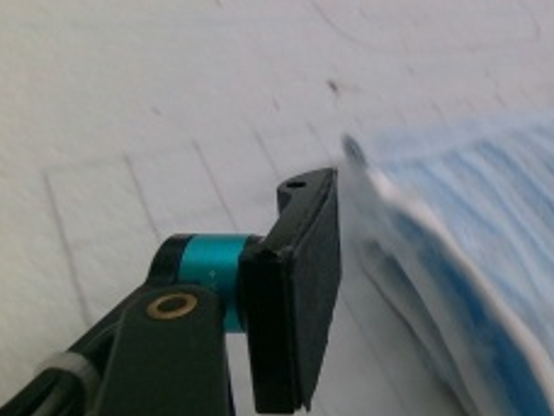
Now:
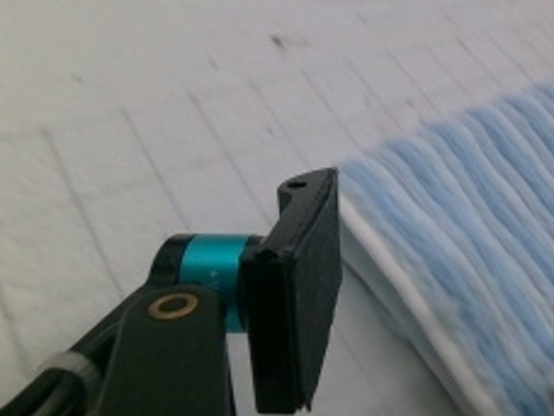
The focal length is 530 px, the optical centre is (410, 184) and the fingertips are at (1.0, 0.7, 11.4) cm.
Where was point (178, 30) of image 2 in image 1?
[246, 70]
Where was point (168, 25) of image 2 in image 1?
[237, 65]
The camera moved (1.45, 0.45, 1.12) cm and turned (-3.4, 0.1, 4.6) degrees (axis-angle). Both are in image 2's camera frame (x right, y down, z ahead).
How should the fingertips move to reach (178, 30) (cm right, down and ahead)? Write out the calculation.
In image 1: (246, 70)
Lens distortion: small
With the camera's turn undone = (246, 70) rotated by (3.4, -0.1, -4.6) degrees = (233, 50)
Disparity in x = 233 - 178 = 55 px
Pixels from centre = 233 - 410 = -177 px
Depth = (focal length · move right - pixels from centre · move ahead) / disparity = (530 · 1.45 - (-177) · 1.12) / 55 = (768.5 - (-198.24)) / 55 = 966.74 / 55 = 17.6 cm
Right of the camera = (x - centre x) · depth / focal length = (178 - 410) · 17.6 / 530 = -7.7 cm
Down from the camera = (y - centre y) · depth / focal length = (30 - 184) · 17.6 / 530 = -5.1 cm
Offset = (right, down, depth) - fingertips = (-7.7, -5.1, 17.6) - (1.0, 0.7, 11.4) = (-8.7, -5.8, 6.2) cm
Between the fingers? no
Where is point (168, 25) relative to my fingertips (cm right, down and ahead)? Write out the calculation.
In image 1: (237, 65)
Lens distortion: small
With the camera's turn undone = (237, 65) rotated by (3.4, -0.1, -4.6) degrees = (223, 46)
Disparity in x = 223 - 168 = 55 px
Pixels from centre = 223 - 410 = -187 px
Depth = (focal length · move right - pixels from centre · move ahead) / disparity = (530 · 1.45 - (-187) · 1.12) / 55 = (768.5 - (-209.44)) / 55 = 977.94 / 55 = 17.8 cm
Right of the camera = (x - centre x) · depth / focal length = (168 - 410) · 17.8 / 530 = -8.1 cm
Down from the camera = (y - centre y) · depth / focal length = (25 - 184) · 17.8 / 530 = -5.3 cm
Offset = (right, down, depth) - fingertips = (-8.1, -5.3, 17.8) - (1.0, 0.7, 11.4) = (-9.1, -6.0, 6.4) cm
Between the fingers? no
